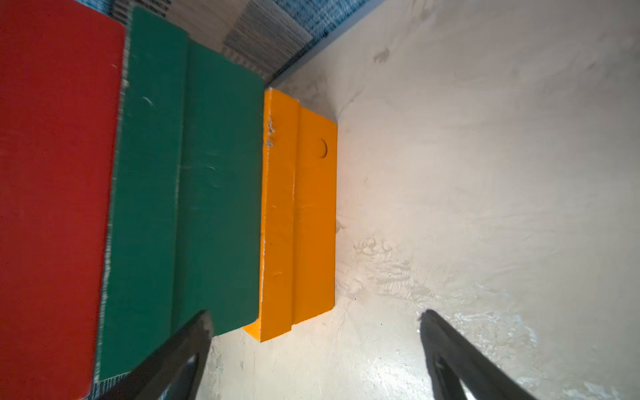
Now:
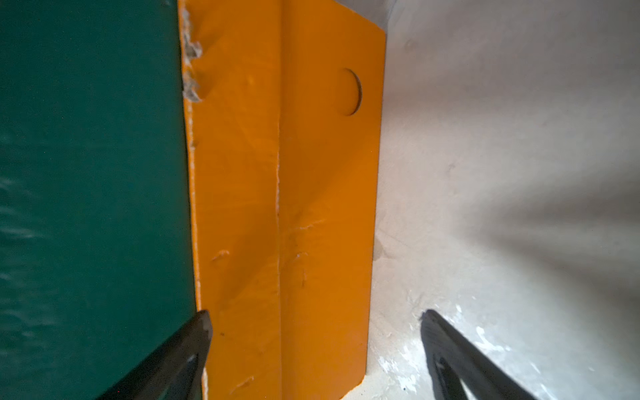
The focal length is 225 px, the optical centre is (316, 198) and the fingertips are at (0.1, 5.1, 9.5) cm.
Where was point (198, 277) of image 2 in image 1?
[265, 214]
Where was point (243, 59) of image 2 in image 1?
[285, 133]
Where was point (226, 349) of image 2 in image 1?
[271, 252]
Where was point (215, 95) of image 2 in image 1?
[276, 145]
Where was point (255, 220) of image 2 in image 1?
[286, 196]
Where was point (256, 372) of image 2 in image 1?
[282, 271]
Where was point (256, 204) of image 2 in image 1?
[286, 188]
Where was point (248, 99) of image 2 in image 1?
[286, 148]
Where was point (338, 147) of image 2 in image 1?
[317, 170]
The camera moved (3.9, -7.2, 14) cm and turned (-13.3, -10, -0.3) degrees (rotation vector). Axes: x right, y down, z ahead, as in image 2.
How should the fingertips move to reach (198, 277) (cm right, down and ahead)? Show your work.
In image 1: (265, 214)
Lens distortion: small
Without the rotation = (265, 214) rotated by (13.3, 10, 0.3) degrees = (305, 161)
Disparity in y = 161 − 277 = -116 px
Pixels from centre = 161 − 198 = -37 px
Depth = (focal length × move down − pixels from centre × move ahead) / disparity = (225 × (-7.2) − (-37) × 14) / (-116) = (-1620 − (-518)) / (-116) = -1102 / (-116) = 9.5 cm
Right of the camera ≈ -5.0 cm
Down from the camera ≈ 3.1 cm
From the fingertips = (right, down, depth) − fingertips = (-5.0, 3.1, 9.5) − (0.1, 5.1, 9.5) = (-5.1, -2.0, 0.0) cm
Between the fingers? no
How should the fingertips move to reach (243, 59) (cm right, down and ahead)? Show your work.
In image 1: (285, 133)
Lens distortion: small
Without the rotation = (285, 133) rotated by (13.3, 10, 0.3) degrees = (324, 72)
Disparity in x = 324 − 243 = 81 px
Pixels from centre = 324 − 316 = 8 px
Depth = (focal length × move right − pixels from centre × move ahead) / disparity = (225 × 3.9 − 8 × 14) / 81 = (877.5 − 112) / 81 = 765.5 / 81 = 9.5 cm
Right of the camera ≈ -3.1 cm
Down from the camera ≈ -5.5 cm
From the fingertips = (right, down, depth) − fingertips = (-3.1, -5.5, 9.5) − (0.1, 5.1, 9.5) = (-3.2, -10.6, 0.0) cm
Between the fingers? no
